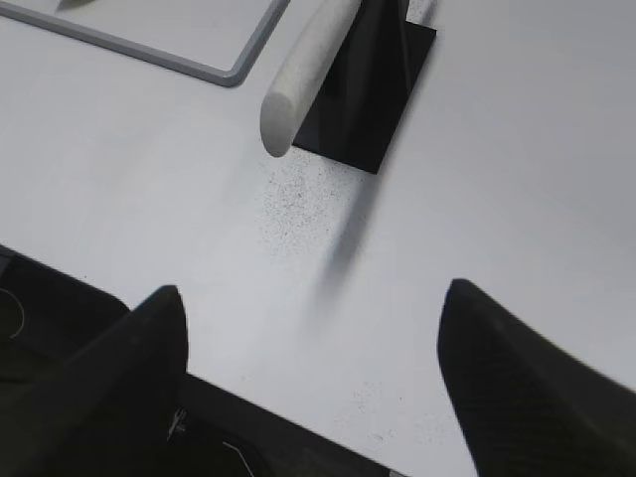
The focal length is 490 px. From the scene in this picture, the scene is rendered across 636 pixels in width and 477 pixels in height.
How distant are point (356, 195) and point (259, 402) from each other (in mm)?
158

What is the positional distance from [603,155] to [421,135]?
5.39 inches

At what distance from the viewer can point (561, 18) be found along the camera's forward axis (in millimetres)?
434

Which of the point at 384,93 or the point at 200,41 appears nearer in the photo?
the point at 384,93

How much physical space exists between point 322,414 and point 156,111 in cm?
26.6

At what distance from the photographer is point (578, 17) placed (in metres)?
0.434

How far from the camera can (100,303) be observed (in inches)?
13.43

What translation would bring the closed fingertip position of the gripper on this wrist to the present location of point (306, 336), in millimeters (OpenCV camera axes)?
(-8, 51, 198)

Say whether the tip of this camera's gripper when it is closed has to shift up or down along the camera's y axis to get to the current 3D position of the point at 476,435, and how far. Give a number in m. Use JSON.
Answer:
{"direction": "down", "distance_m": 0.019}

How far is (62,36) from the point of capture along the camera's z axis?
17.12 inches

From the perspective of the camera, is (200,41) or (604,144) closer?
(604,144)

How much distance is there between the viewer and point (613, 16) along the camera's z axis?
17.09 inches

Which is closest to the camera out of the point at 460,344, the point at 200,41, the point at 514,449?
the point at 514,449

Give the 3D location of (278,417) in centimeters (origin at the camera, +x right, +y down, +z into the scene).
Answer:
(-2.6, 12.3, 30.5)

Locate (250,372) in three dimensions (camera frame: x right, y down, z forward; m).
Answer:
(-0.044, 0.096, 0.310)

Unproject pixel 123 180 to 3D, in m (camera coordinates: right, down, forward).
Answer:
(-0.149, -0.030, 0.371)

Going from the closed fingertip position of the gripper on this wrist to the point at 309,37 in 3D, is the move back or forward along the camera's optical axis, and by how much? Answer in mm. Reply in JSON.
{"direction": "forward", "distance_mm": 111}

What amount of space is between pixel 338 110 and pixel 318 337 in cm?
14.8

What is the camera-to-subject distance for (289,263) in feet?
1.118

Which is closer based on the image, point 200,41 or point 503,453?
point 503,453

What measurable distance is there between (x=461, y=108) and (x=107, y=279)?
29.7 centimetres

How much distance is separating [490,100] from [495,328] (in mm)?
343

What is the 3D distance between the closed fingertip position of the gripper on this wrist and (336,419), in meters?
0.201

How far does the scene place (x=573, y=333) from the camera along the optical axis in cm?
31.8

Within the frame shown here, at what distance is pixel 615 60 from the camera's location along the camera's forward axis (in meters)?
0.413

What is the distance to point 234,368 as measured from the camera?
12.24 inches

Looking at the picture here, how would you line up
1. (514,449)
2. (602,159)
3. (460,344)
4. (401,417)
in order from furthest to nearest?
1. (602,159)
2. (401,417)
3. (460,344)
4. (514,449)
